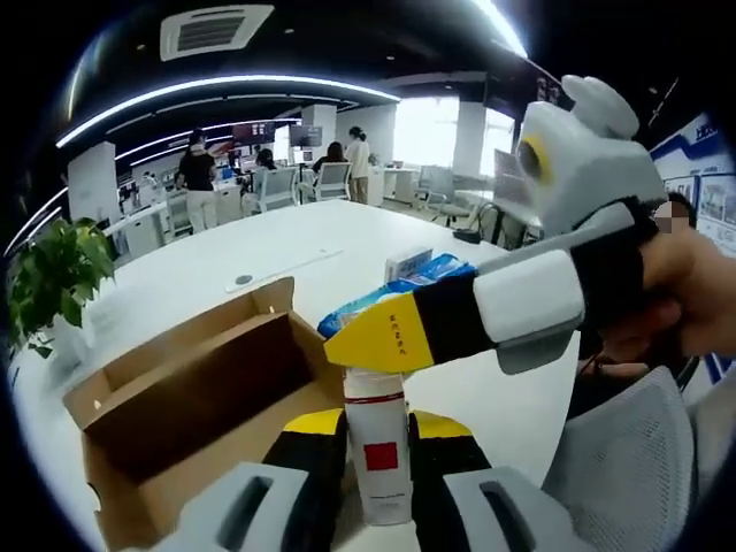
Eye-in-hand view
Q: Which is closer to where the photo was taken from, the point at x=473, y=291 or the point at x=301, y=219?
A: The point at x=473, y=291.
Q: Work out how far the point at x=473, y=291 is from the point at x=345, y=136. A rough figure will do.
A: Approx. 6416 millimetres.
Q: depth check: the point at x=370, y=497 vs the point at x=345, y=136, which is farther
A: The point at x=345, y=136.
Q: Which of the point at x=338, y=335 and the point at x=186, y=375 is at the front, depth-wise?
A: The point at x=338, y=335.
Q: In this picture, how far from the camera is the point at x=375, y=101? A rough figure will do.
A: Approx. 4237 millimetres.
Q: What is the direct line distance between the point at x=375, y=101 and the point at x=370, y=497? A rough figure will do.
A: Approx. 6216 millimetres.
